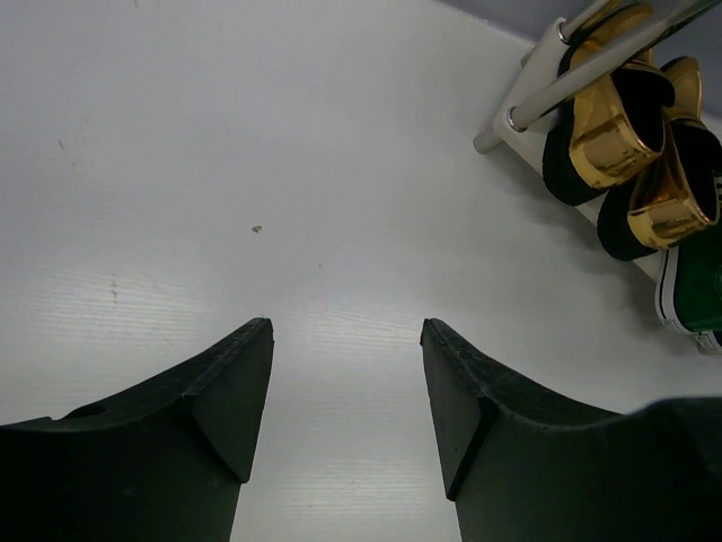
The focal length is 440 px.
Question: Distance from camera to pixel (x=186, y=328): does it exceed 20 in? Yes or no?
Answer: No

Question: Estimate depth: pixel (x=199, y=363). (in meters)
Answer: 0.10

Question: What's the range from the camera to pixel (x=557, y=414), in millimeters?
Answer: 67

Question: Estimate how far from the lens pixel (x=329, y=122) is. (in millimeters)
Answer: 468

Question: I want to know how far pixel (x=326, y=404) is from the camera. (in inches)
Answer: 17

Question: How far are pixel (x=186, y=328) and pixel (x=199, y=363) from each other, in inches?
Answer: 12

